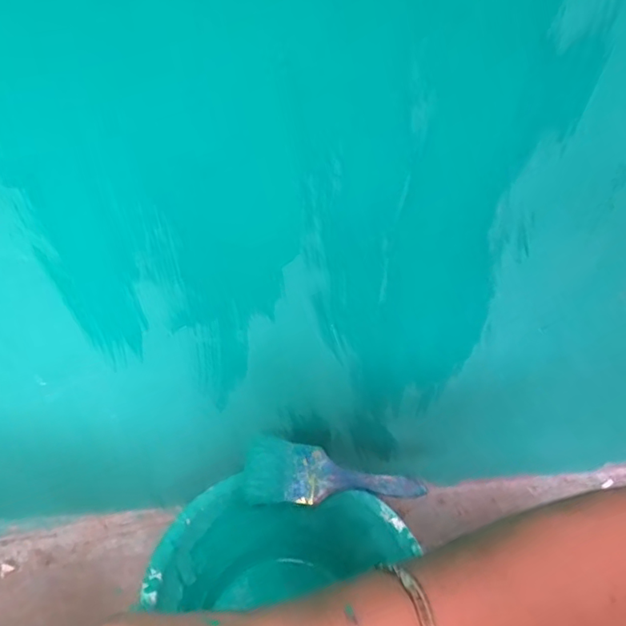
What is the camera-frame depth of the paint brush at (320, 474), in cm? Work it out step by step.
Opposite edges: (242, 478), (425, 485)
Physical size across the view ≈ 17.8 cm
Size in the image = sqrt((425 - 242)^2 + (485 - 478)^2) = 183 px
Focal length ≈ 560 px
Depth = focal length * physical size / size in the image = 560 * 17.8 / 183 = 54.5 cm
